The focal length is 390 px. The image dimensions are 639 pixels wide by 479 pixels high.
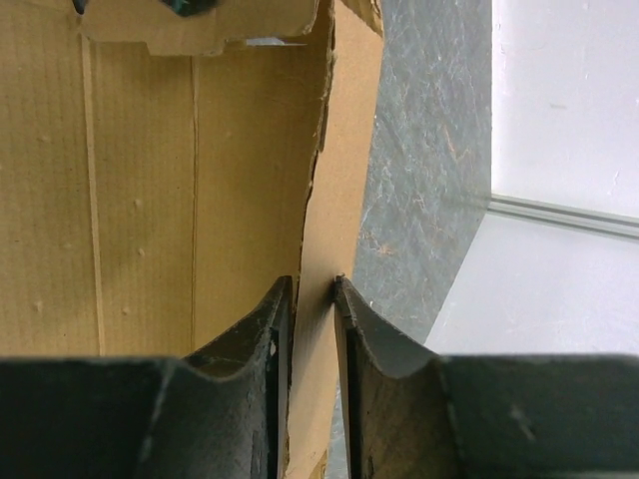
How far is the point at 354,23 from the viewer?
11.5 cm

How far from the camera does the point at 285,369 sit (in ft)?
0.389

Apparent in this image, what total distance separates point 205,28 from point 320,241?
0.071m

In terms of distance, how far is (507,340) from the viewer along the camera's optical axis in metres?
0.602

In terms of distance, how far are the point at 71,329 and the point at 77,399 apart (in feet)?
0.506

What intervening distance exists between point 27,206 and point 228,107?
0.084 m

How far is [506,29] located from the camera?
512 mm

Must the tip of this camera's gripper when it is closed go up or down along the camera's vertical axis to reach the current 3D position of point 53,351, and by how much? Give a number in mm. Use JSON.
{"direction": "down", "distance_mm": 27}

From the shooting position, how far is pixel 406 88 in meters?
0.349

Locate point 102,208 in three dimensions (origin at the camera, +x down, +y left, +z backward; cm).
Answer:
(-1.3, 8.8, -15.8)

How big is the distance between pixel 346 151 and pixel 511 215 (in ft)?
2.299

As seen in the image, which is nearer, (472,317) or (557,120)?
(557,120)

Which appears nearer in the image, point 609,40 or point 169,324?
point 169,324

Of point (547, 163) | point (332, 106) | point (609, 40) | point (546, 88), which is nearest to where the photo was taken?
point (332, 106)

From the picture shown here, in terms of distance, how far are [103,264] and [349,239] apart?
10.5 cm

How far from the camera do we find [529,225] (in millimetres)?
715

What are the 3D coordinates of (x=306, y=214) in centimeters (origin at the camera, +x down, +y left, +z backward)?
(-0.8, 0.4, -11.8)

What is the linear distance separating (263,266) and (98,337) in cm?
7.9

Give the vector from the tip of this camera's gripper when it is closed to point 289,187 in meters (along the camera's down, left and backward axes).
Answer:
(-0.041, 0.010, -0.016)

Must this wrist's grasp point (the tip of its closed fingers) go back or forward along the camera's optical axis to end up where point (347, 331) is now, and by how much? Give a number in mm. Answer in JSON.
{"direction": "back", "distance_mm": 51}

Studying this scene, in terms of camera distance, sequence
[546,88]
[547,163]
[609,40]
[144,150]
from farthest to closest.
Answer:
[547,163]
[546,88]
[609,40]
[144,150]

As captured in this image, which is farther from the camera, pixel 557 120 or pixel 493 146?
pixel 493 146

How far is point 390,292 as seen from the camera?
437 mm

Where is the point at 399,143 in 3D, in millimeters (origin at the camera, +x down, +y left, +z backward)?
(-90, -76, -363)

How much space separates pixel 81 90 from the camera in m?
0.143

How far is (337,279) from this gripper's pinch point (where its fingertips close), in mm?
12

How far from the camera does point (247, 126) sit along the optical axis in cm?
16.6
